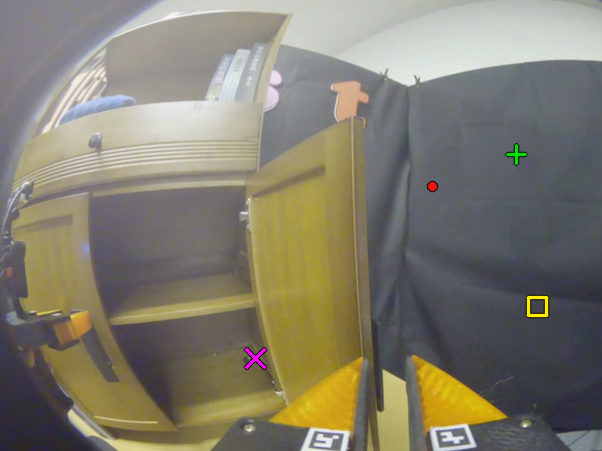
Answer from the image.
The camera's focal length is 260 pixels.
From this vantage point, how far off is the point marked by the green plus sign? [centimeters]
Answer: About 57.1 centimeters from the camera.
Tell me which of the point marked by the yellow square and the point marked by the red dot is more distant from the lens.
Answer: The point marked by the red dot lies farther out.
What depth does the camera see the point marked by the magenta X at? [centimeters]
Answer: Maybe 60.7 centimeters.
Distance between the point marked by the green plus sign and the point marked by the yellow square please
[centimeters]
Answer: Looks like 56.2 centimeters.
